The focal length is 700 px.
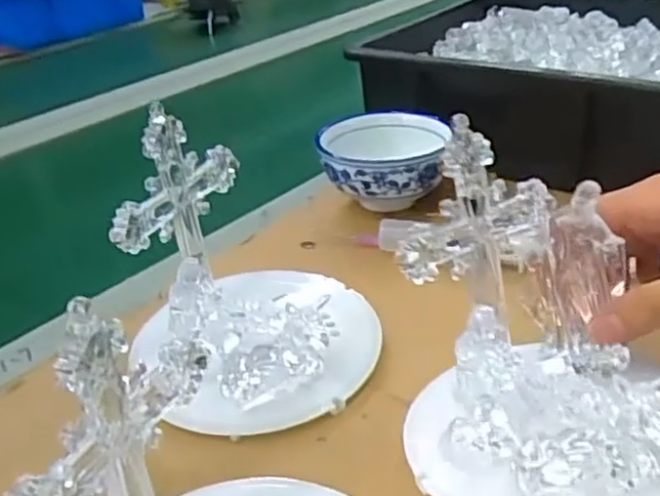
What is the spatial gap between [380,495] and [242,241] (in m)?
0.261

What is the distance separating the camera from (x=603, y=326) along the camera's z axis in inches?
11.81

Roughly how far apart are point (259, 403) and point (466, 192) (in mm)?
137

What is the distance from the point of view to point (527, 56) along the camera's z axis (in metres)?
0.680

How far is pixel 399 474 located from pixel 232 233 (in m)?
0.270

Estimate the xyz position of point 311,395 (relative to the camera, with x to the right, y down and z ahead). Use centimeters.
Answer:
(-0.9, 7.1, 33.6)

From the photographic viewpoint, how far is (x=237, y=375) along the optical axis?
1.125 feet

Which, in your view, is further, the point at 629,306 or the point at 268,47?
the point at 268,47

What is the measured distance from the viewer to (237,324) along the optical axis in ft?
1.192

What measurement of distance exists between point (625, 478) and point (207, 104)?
647mm

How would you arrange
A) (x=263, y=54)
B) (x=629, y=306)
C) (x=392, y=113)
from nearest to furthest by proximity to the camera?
(x=629, y=306), (x=392, y=113), (x=263, y=54)

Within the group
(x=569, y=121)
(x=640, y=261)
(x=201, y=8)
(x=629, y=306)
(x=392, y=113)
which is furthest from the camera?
(x=201, y=8)

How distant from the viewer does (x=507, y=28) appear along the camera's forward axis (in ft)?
2.284

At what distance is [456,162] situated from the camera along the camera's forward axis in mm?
290

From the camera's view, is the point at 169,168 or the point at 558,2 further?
the point at 558,2

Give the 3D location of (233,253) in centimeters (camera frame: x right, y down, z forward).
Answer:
(-6.6, 0.4, 48.6)

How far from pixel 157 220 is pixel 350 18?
34.44 inches

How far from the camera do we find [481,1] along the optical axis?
746 millimetres

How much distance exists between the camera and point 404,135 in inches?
21.34

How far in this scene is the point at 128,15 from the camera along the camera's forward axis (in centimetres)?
131.0

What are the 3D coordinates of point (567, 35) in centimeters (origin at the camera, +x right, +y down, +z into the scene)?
(22.9, -20.4, 67.8)

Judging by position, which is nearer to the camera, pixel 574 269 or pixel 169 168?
pixel 574 269

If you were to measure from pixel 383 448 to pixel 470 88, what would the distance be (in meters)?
0.309
